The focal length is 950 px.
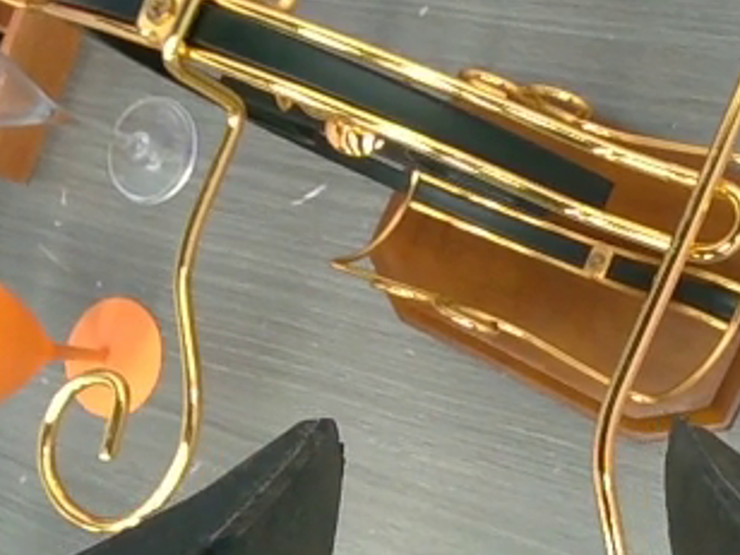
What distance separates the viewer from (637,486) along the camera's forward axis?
446 millimetres

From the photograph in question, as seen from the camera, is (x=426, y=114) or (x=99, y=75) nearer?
(x=426, y=114)

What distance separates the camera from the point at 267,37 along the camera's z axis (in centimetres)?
22.8

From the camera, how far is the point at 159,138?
619mm

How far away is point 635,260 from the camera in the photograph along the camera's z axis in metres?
0.41

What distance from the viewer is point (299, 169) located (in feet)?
1.86

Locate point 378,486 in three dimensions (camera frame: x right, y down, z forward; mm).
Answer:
(6, 114, 515)

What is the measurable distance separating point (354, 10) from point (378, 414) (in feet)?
0.77

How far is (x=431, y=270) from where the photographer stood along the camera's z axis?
50.2 cm

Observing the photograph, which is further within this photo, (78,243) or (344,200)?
(78,243)

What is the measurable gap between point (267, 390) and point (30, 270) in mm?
205

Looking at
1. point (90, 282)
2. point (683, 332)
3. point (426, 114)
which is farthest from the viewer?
point (90, 282)

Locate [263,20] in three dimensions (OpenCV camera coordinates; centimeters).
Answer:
(-2.4, -6.0, 22.9)

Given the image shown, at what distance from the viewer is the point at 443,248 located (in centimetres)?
50.0

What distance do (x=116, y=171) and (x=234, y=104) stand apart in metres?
0.41

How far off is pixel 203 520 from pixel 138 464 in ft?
1.69

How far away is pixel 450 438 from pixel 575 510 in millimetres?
78

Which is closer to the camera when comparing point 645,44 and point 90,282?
point 645,44

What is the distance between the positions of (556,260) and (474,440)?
10.9 centimetres

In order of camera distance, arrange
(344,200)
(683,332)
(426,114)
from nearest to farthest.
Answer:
1. (426,114)
2. (683,332)
3. (344,200)

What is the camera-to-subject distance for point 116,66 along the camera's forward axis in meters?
0.65

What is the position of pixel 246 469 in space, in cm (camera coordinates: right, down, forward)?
(-1.5, 2.4, 12.2)

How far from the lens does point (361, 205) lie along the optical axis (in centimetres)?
54.4
